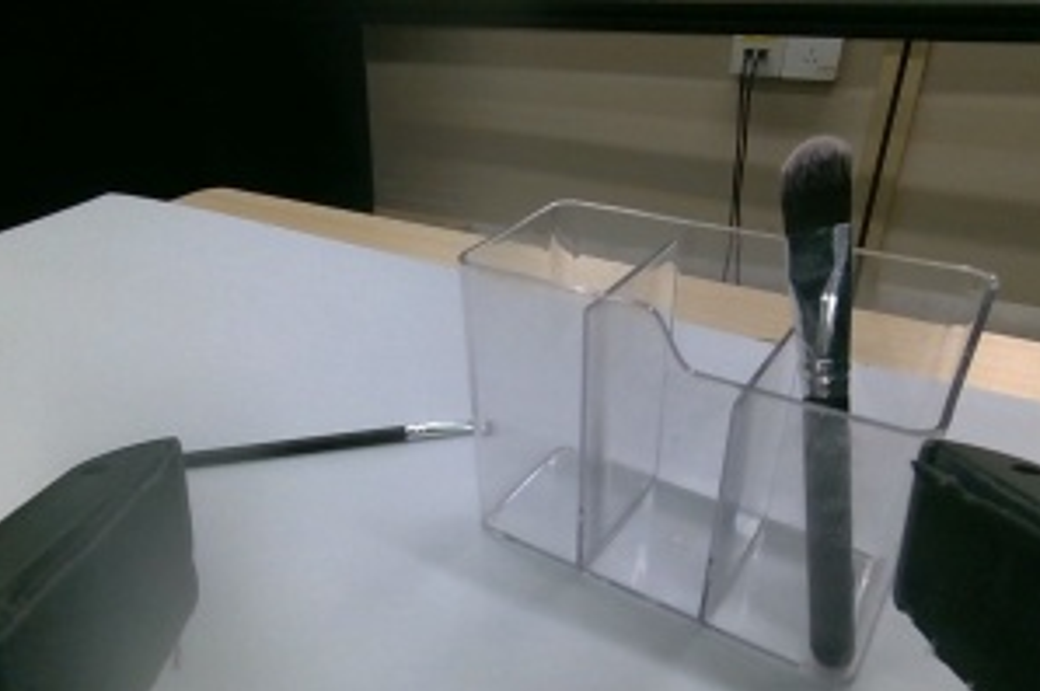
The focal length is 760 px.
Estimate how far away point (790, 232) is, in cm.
21.0
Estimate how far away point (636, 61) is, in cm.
135.6
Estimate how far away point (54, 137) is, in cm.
89.5
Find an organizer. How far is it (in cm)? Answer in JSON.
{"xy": [640, 410], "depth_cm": 20.0}
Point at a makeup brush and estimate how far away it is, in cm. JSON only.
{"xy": [818, 165], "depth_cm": 20.1}
